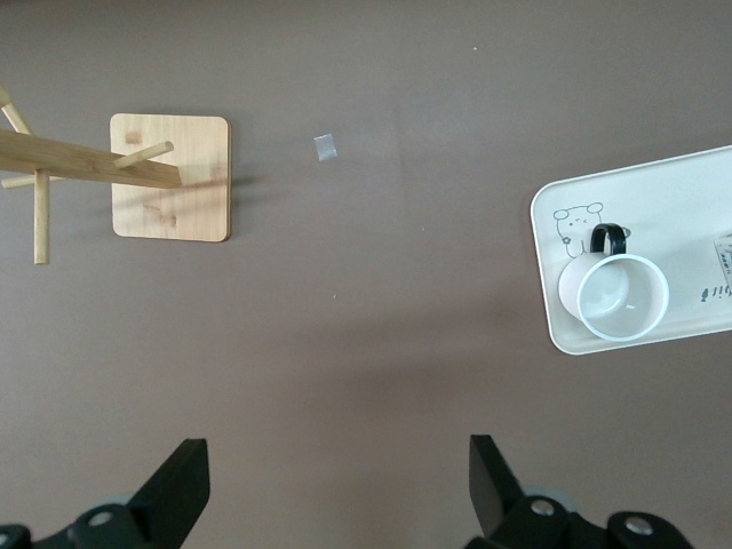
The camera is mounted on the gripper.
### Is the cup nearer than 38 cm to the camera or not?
no

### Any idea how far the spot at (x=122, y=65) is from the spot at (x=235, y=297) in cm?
34.0 cm

